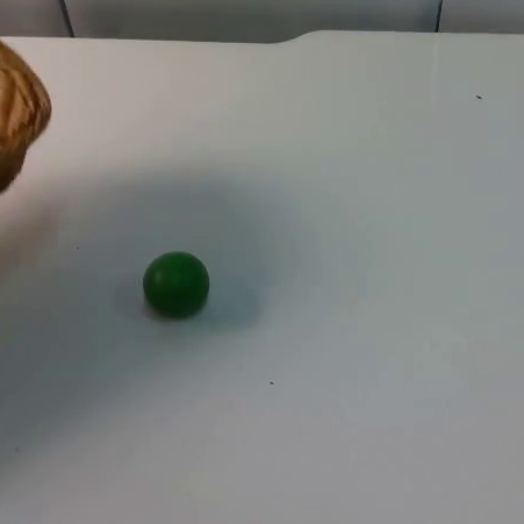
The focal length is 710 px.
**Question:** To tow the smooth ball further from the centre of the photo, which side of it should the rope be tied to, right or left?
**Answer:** left

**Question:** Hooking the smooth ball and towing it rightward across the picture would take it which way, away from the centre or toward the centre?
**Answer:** toward the centre

